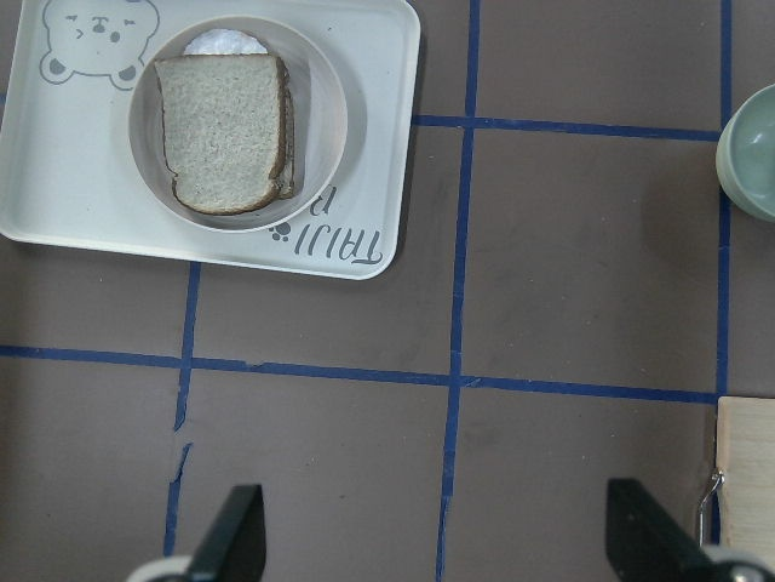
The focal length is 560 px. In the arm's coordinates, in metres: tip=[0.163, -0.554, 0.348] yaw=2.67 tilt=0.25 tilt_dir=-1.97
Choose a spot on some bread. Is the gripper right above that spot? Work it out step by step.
Bread: at (227, 108)
Where the gripper would land: (413, 407)
Error right in the picture ≈ -0.154 m
Error up in the picture ≈ 0.260 m
Picture right, in the arm's axes = (cos(yaw), sin(yaw)) = (cos(2.67), sin(2.67)) = (-0.891, 0.454)
Picture up, in the arm's axes = (-sin(yaw), cos(yaw)) = (-0.454, -0.891)
Move = error right × picture right + error up × picture up = -0.154 × (-0.891, 0.454) + 0.260 × (-0.454, -0.891) = (0.019, -0.302) m
Target = tip + move = (0.163, -0.554) + (0.019, -0.302) = (0.182, -0.856) m
Length of the move = √(0.019² + (-0.302)²) = 0.303 m
Lined up (within 0.02 m)? 0.303 ≥ 0.02, so no
